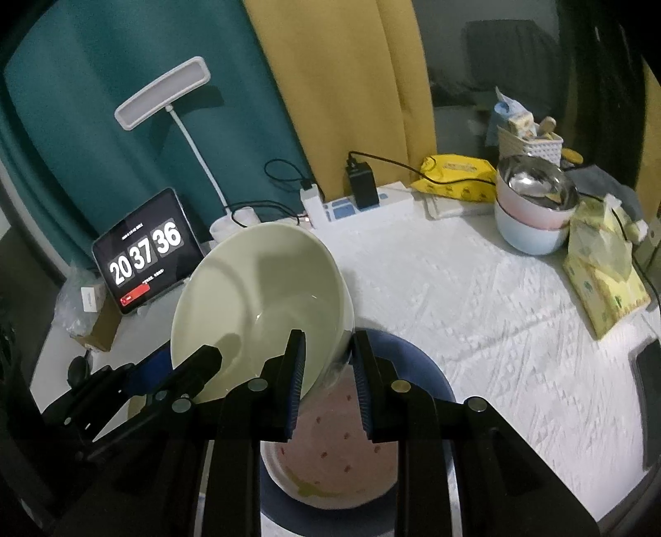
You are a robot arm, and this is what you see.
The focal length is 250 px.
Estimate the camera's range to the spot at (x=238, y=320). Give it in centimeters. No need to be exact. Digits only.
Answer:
18
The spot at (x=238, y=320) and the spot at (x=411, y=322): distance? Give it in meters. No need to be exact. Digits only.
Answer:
0.19
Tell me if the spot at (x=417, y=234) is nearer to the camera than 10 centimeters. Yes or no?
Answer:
no
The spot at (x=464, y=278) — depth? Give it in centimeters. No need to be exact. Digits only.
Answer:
28
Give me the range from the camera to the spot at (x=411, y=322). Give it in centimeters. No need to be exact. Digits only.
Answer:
27
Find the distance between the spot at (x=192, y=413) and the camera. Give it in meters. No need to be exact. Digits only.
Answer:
0.06
